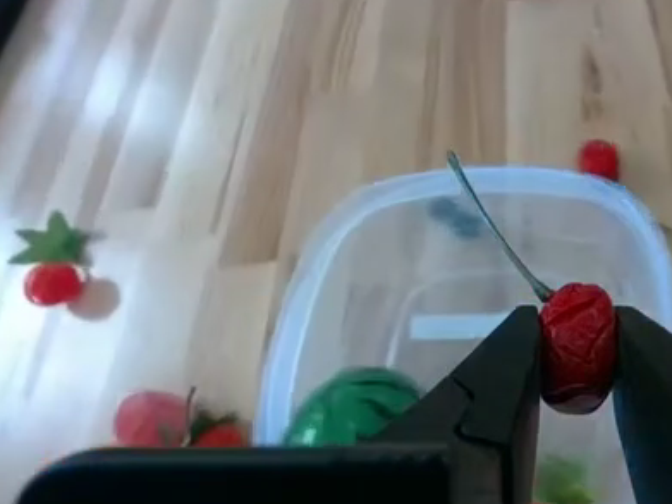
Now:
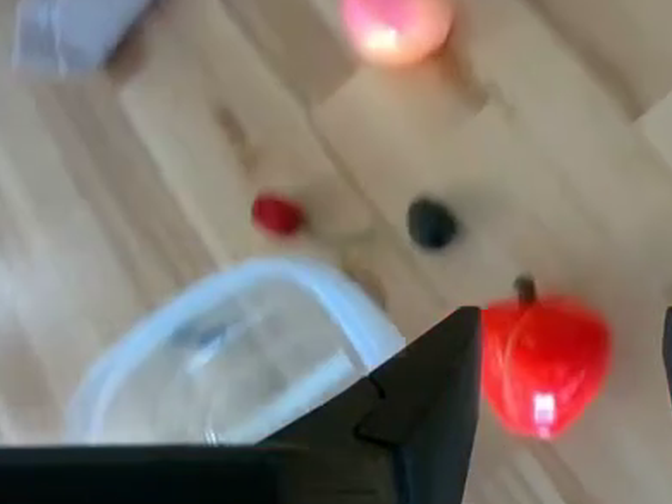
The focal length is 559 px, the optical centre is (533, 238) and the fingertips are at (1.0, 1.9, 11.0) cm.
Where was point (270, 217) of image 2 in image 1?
[601, 163]
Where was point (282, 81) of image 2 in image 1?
[661, 68]
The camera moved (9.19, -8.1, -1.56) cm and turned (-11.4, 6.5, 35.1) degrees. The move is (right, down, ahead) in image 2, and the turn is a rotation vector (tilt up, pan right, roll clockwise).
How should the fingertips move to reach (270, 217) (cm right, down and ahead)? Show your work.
Same point in image 1: (601, 163)
Lens distortion: small
With the camera's turn undone = (601, 163) rotated by (11.4, -6.5, -35.1) degrees = (450, 44)
Disparity in x = 450 - 270 = 180 px
Pixels from centre = 450 - 533 = -83 px
Depth = (focal length · move right - pixels from centre · move ahead) / disparity = (559 · 9.19 - (-83) · (-1.56)) / 180 = (5137.21 - 129.48) / 180 = 5007.73 / 180 = 27.8 cm
Right of the camera = (x - centre x) · depth / focal length = (270 - 533) · 27.8 / 559 = -13.1 cm
Down from the camera = (y - centre y) · depth / focal length = (217 - 238) · 27.8 / 559 = -1.0 cm
Offset = (right, down, depth) - fingertips = (-13.1, -1.0, 27.8) - (1.0, 1.9, 11.0) = (-14.1, -2.9, 16.8) cm
Between the fingers? no
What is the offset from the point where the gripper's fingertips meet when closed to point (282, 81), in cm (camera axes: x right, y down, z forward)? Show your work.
Same point in image 1: (661, 68)
Lens distortion: small
With the camera's turn undone = (661, 68) rotated by (11.4, -6.5, -35.1) degrees = (443, -83)
Disparity in y = -83 - 81 = -164 px
Pixels from centre = -83 - 238 = -321 px
Depth = (focal length · move down - pixels from centre · move ahead) / disparity = (559 · (-8.1) - (-321) · (-1.56)) / (-164) = (-4527.9 - 500.76) / (-164) = -5028.66 / (-164) = 30.7 cm
Right of the camera = (x - centre x) · depth / focal length = (282 - 533) · 30.7 / 559 = -13.8 cm
Down from the camera = (y - centre y) · depth / focal length = (81 - 238) · 30.7 / 559 = -8.6 cm
Offset = (right, down, depth) - fingertips = (-13.8, -8.6, 30.7) - (1.0, 1.9, 11.0) = (-14.8, -10.5, 19.7) cm
Between the fingers? no
